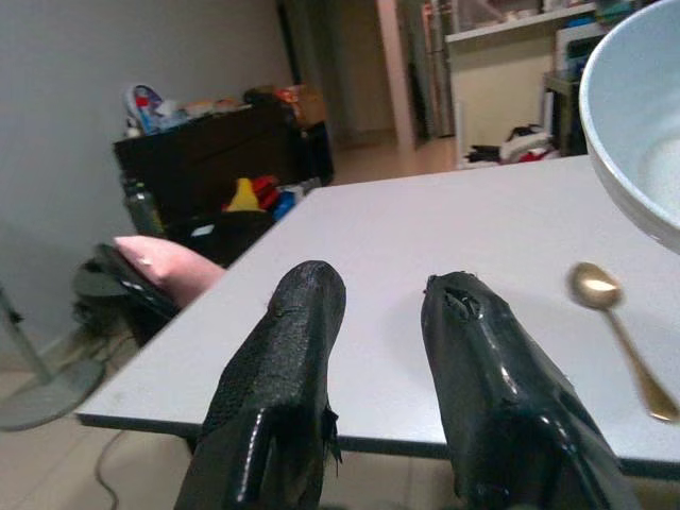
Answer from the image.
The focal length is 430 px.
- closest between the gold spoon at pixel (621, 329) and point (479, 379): Point (479, 379).
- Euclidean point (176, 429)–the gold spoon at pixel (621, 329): 38.0 centimeters.
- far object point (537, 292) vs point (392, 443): Point (537, 292).
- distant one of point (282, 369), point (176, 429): Point (176, 429).
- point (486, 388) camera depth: 6.3 centimeters.
